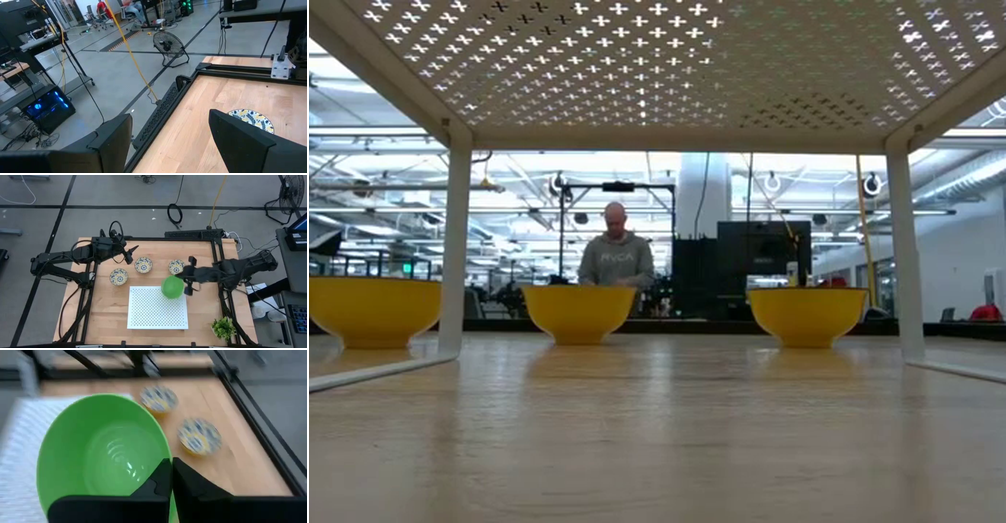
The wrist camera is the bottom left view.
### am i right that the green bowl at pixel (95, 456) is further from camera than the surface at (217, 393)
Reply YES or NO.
NO

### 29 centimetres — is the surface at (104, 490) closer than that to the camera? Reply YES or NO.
YES

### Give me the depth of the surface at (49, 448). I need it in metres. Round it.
0.14 metres

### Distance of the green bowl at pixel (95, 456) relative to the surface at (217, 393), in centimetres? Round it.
63 centimetres

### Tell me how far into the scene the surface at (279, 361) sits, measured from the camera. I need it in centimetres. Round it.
258 centimetres

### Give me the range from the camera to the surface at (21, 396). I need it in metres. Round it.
0.57 metres

